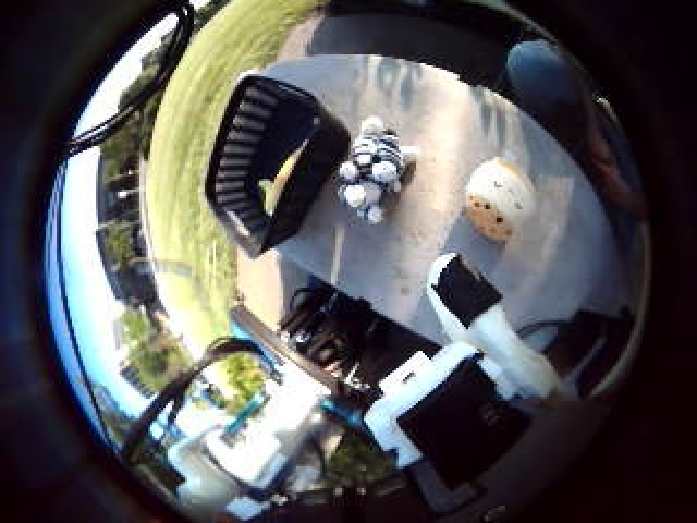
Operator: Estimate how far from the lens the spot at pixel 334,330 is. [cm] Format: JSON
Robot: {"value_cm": 58.2}
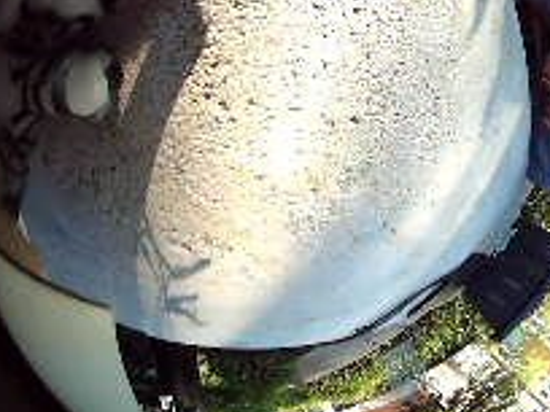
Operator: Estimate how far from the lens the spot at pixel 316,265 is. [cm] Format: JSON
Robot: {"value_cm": 17.3}
